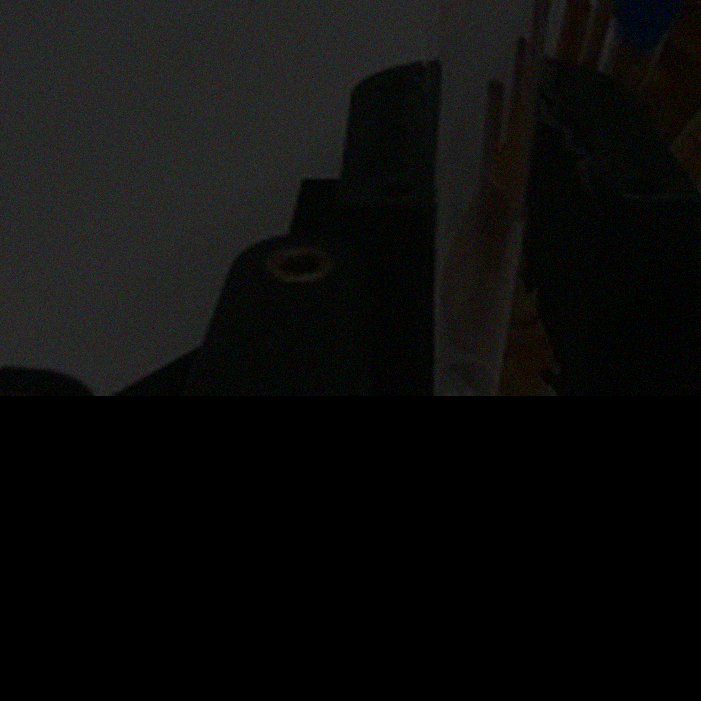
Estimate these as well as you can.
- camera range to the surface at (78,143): 317 mm.
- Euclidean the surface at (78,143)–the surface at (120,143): 15 mm.
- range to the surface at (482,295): 100 mm.
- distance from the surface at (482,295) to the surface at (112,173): 232 mm.
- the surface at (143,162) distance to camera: 312 mm.
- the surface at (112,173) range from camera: 307 mm.
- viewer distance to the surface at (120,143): 318 mm.
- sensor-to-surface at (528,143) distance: 86 mm.
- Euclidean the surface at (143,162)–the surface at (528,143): 245 mm.
